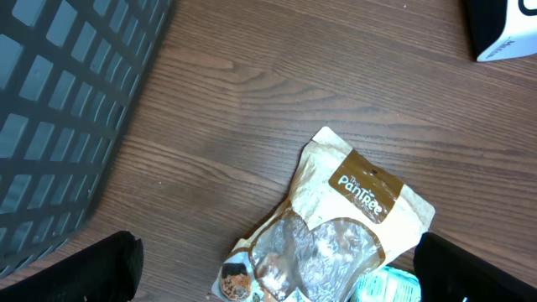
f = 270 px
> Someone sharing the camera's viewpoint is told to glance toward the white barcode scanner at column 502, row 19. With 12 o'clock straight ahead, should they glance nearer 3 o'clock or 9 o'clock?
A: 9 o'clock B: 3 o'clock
B
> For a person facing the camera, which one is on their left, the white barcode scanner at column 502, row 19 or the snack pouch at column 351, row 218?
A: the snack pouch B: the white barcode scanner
B
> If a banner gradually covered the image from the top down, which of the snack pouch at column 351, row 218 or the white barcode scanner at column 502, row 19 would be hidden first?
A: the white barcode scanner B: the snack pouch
A
